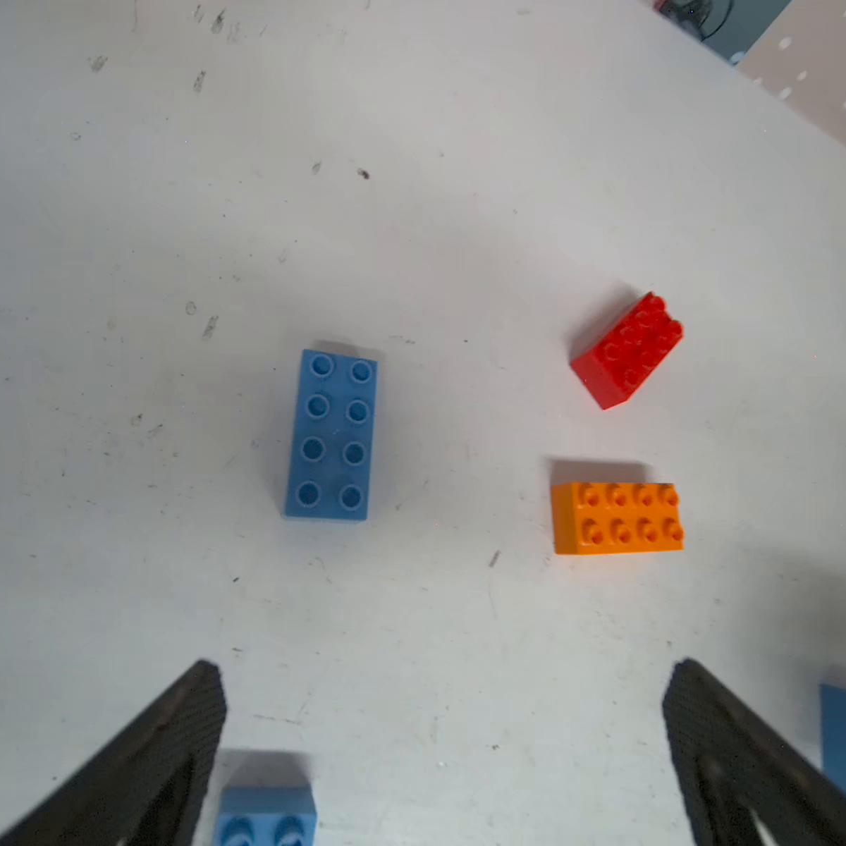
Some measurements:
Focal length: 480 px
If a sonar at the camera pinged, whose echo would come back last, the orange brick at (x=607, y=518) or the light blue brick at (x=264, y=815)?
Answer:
the orange brick
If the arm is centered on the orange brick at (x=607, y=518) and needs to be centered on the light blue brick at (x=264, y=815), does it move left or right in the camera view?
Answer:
left
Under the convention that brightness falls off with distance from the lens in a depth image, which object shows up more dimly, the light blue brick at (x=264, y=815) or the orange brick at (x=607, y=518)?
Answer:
the orange brick
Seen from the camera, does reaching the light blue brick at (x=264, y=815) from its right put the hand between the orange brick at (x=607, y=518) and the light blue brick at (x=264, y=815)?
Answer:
yes
